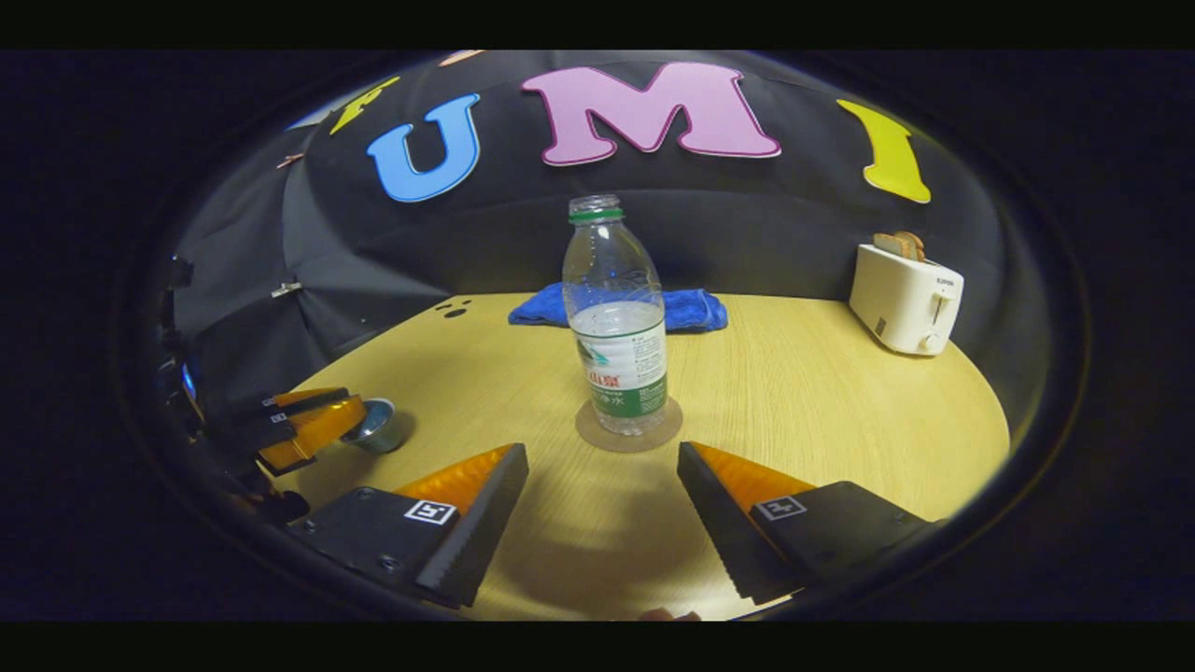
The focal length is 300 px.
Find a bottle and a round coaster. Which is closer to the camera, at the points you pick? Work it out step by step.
Bottle: at (611, 290), depth ≈ 16.7 cm
Round coaster: at (599, 437), depth ≈ 23.9 cm
Compare the depths: 16.7 < 23.9
Closer to the camera: bottle
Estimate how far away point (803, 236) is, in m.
0.399
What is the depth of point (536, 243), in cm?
53.6
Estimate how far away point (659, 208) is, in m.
0.441
